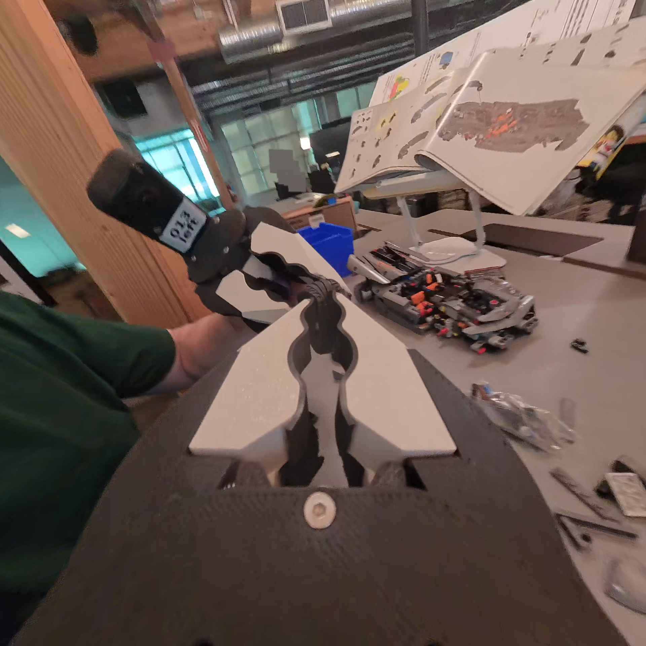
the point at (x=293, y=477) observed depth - 25.0 cm
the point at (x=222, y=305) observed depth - 20.8 cm
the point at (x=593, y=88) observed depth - 35.2 cm
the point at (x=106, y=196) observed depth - 17.3 cm
